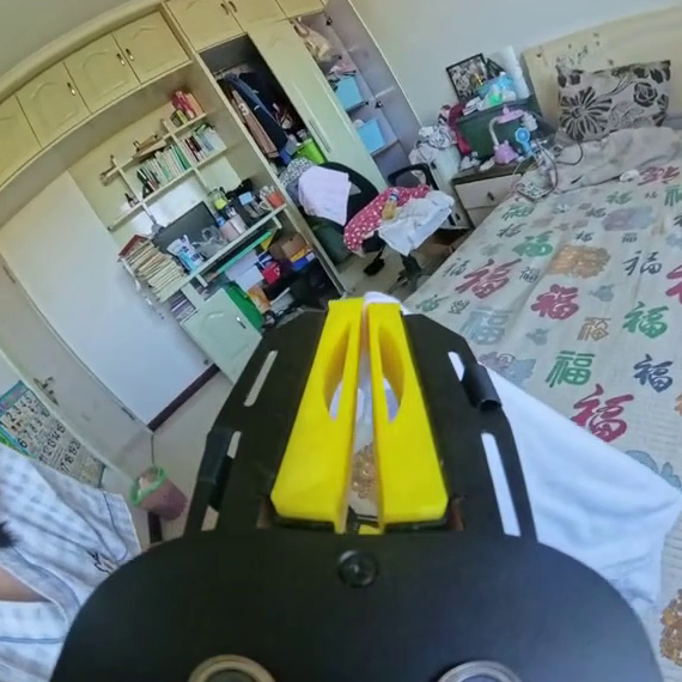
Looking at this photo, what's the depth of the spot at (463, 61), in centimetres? about 170.8 centimetres
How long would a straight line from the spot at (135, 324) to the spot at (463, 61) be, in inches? about 131.1 inches
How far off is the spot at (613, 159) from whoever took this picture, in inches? about 40.8 inches
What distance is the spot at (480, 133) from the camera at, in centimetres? about 176.0 centimetres
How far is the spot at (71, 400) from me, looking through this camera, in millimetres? about 1969 millimetres
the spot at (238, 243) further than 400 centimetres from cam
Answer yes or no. no
